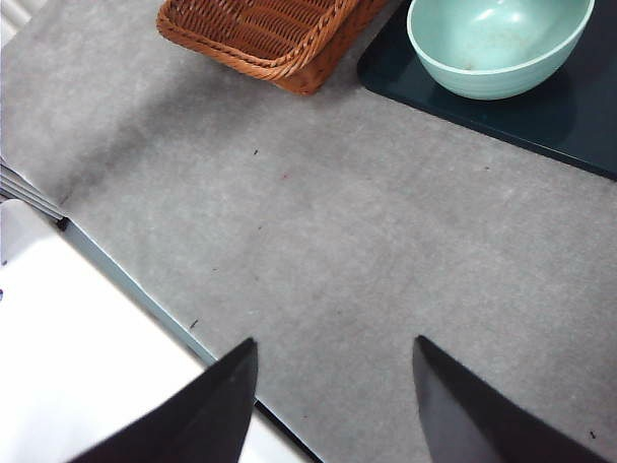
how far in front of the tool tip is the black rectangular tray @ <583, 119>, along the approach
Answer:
8.8 inches
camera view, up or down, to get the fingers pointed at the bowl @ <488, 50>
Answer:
Up
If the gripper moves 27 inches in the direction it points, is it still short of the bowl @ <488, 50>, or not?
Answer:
Nope
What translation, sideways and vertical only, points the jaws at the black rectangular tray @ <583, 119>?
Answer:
Right: 6.8 inches / up: 1.4 inches
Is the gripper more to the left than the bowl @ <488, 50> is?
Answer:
Yep
